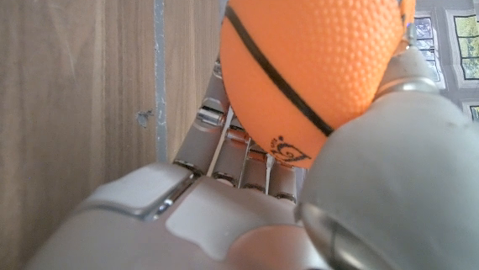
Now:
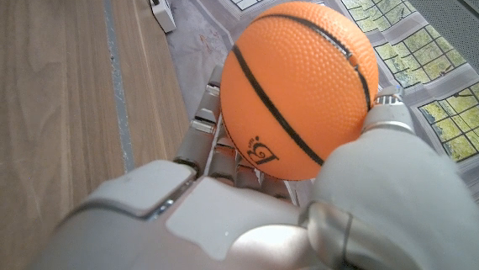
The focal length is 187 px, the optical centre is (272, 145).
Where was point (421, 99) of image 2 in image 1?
[478, 98]
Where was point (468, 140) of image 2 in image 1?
out of view
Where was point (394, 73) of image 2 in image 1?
[463, 58]
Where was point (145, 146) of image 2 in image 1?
[176, 45]
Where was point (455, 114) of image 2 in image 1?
out of view
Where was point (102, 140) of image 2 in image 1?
[137, 18]
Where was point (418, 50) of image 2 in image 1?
out of view
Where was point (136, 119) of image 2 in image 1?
[171, 10]
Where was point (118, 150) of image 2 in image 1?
[151, 37]
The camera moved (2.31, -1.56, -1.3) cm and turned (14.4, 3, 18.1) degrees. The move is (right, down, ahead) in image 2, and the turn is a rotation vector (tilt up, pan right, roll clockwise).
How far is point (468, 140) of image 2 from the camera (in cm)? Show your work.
Match in image 1: out of view, so can't triangulate
Depth ≈ 50.6 cm
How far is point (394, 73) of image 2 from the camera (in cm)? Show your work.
Match in image 1: (463, 58)
Lens distortion: small, but non-square pixels can throw off triangulation
Depth ≈ 58.0 cm
